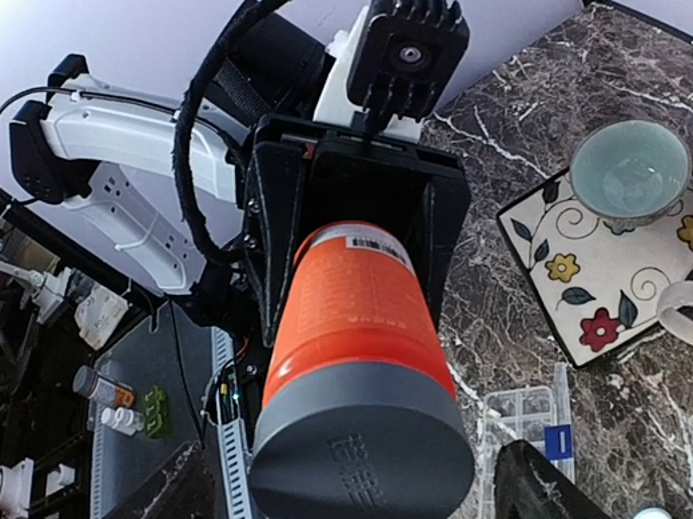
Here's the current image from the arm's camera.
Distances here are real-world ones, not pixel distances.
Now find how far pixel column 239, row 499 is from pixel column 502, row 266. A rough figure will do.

16 inches

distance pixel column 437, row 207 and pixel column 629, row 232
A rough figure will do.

12 inches

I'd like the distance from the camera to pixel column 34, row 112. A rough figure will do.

12 inches

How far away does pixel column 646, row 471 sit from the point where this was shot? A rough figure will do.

11 inches

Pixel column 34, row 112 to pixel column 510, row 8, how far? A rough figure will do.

27 inches

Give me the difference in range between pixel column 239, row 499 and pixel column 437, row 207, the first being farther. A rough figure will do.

12 inches

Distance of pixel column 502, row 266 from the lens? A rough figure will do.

19 inches

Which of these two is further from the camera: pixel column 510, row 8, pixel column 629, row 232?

pixel column 510, row 8

